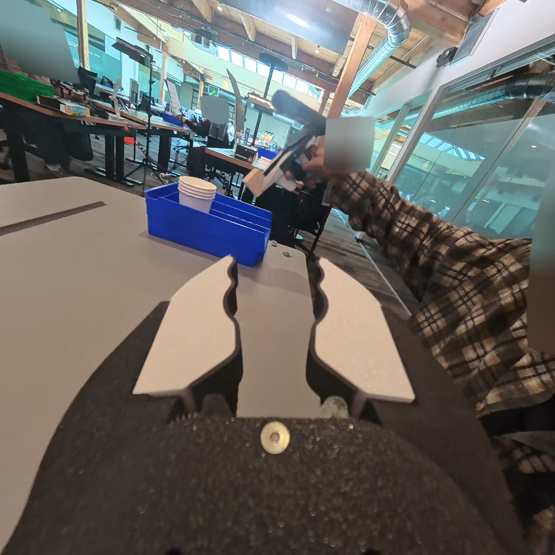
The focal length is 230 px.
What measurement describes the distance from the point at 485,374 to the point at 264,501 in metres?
0.398

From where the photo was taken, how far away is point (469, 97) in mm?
3092

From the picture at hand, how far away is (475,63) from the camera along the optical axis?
8.667 ft

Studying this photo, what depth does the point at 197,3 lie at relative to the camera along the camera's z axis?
4.675 m

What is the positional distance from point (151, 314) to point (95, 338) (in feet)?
0.941

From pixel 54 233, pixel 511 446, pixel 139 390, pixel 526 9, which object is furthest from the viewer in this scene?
pixel 526 9

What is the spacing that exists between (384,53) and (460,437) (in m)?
4.908

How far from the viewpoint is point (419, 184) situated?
11.086ft

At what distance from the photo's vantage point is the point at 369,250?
13.199 ft

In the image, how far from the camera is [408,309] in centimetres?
255.5

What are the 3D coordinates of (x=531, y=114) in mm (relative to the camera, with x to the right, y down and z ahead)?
(2720, -1742, 2494)

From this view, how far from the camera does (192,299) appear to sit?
0.303ft

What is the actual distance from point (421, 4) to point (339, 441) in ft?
15.404

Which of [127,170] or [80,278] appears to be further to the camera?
[127,170]

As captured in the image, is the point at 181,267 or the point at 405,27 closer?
the point at 181,267

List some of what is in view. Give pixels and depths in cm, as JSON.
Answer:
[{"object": "bin", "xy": [207, 228], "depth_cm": 53.9}, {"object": "plaid sleeve", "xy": [450, 285], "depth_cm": 43.4}, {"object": "grey table", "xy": [75, 270], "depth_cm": 38.4}]

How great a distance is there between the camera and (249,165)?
1.658 m

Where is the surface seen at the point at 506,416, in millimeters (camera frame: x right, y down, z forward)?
(265, 161, 270)
